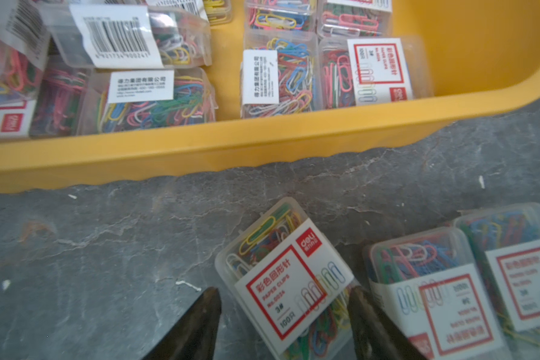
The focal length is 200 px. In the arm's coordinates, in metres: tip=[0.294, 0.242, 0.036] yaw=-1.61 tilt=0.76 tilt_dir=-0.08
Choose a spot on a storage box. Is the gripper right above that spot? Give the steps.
Storage box: at (489, 76)
Going straight down, the gripper lands at: (285, 296)
Gap right in the picture ≈ 0.102 m
Gap up in the picture ≈ 0.100 m
Picture right, in the arm's axes = (cos(yaw), sin(yaw)) = (cos(-1.61), sin(-1.61)) = (-0.039, -0.999)
Picture up, in the arm's axes = (-sin(yaw), cos(yaw)) = (0.999, -0.039)
Move = gap right × picture right + gap up × picture up = 0.102 × (-0.039, -0.999) + 0.100 × (0.999, -0.039) = (0.096, -0.106) m
Target = tip + move = (0.294, 0.242) + (0.096, -0.106) = (0.390, 0.136) m
Length of the move = √(0.096² + (-0.106)²) = 0.143 m
Lined up (within 0.02 m)? 0.143 ≥ 0.02, so no
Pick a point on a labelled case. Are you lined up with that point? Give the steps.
Labelled case: at (507, 226)
Going straight down, the gripper lands at: (285, 296)
Gap right in the picture ≈ 0.122 m
Gap up in the picture ≈ 0.033 m
Picture right, in the arm's axes = (cos(yaw), sin(yaw)) = (cos(-1.61), sin(-1.61)) = (-0.039, -0.999)
Picture up, in the arm's axes = (-sin(yaw), cos(yaw)) = (0.999, -0.039)
Move = gap right × picture right + gap up × picture up = 0.122 × (-0.039, -0.999) + 0.033 × (0.999, -0.039) = (0.028, -0.123) m
Target = tip + move = (0.294, 0.242) + (0.028, -0.123) = (0.322, 0.119) m
Length of the move = √(0.028² + (-0.123)²) = 0.126 m
Lined up (within 0.02 m)? 0.126 ≥ 0.02, so no
